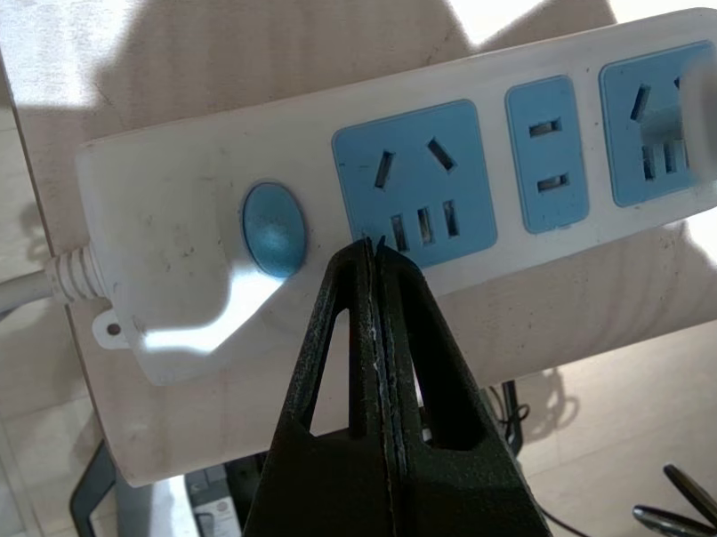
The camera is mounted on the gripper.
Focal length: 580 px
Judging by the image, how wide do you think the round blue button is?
The breadth of the round blue button is about 13 millimeters.
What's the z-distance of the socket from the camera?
Measured from the camera, the socket is 136 millimeters away.
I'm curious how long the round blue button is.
At full length, the round blue button measures close to 20 millimeters.
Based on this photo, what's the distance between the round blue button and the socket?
The segment joining the round blue button and the socket has a length of 93 millimeters.
